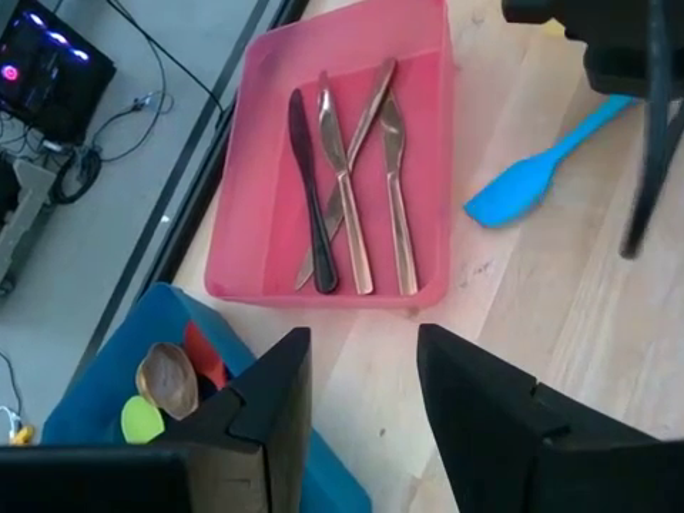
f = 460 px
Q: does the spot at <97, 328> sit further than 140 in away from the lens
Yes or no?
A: no
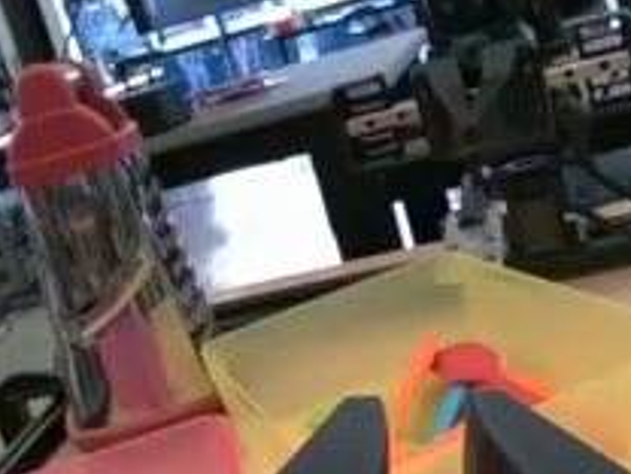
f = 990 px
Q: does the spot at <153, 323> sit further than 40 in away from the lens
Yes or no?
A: no
